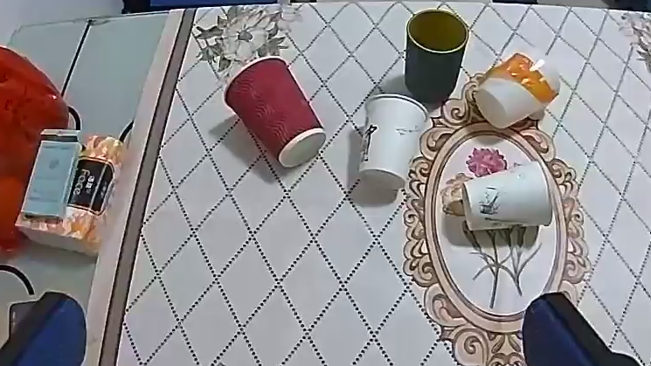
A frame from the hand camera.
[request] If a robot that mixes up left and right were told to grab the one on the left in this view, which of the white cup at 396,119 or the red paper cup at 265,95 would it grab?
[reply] the white cup
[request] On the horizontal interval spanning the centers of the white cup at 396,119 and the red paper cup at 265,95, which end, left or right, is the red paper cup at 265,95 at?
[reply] left
